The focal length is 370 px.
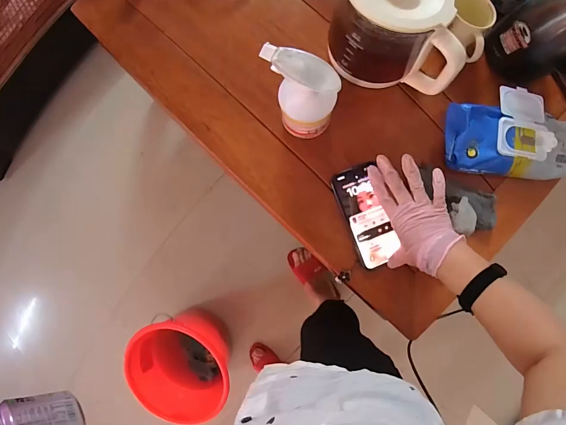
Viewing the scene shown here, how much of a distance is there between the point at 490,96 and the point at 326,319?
60.9cm

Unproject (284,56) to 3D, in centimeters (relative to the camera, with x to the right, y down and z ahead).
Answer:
(-0.5, -16.5, 36.6)

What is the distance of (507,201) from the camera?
55.5cm

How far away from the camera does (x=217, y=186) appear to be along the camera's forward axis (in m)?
1.190

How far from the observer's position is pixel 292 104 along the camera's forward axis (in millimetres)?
445

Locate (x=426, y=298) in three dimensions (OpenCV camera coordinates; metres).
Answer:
(0.238, 0.141, 0.565)

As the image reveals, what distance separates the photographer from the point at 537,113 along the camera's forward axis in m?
0.486

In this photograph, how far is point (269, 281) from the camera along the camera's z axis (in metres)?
1.215

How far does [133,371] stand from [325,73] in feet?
3.256

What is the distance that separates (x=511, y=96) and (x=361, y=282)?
398mm

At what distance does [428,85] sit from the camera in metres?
0.510

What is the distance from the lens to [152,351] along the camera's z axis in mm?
1103

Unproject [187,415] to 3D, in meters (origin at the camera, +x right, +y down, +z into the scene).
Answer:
(-0.311, 0.574, 0.941)

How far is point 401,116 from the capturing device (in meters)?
0.565

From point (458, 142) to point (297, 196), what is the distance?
262 millimetres

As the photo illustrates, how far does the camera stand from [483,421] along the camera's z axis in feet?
0.640
